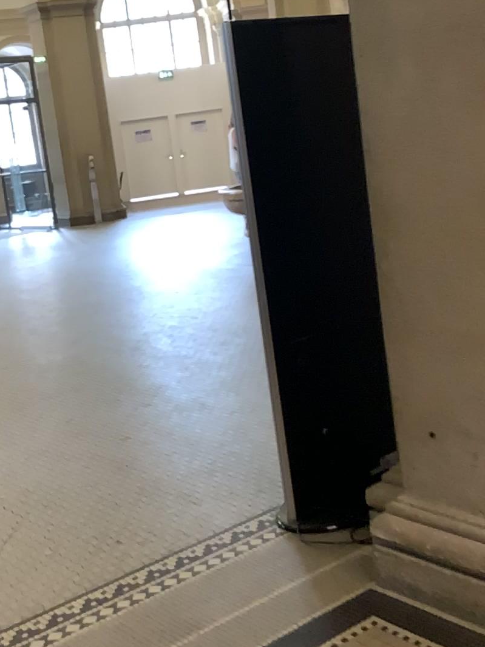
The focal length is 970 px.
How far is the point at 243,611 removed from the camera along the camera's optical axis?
305 centimetres

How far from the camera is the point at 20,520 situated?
3.95 m

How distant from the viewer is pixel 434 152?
104 inches

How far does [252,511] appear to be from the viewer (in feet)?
12.5

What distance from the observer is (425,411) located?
2.91 m

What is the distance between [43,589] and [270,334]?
1.16 meters

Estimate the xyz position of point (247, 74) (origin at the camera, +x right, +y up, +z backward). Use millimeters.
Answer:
(20, 858, -3308)

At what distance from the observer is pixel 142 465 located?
443 cm

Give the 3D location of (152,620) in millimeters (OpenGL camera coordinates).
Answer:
(-279, -911, -3055)

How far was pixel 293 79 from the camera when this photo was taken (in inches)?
133

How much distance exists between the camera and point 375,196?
9.24 ft

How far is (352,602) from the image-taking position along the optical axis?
303 centimetres

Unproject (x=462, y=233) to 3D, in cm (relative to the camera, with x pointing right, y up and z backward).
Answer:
(59, 24, -265)
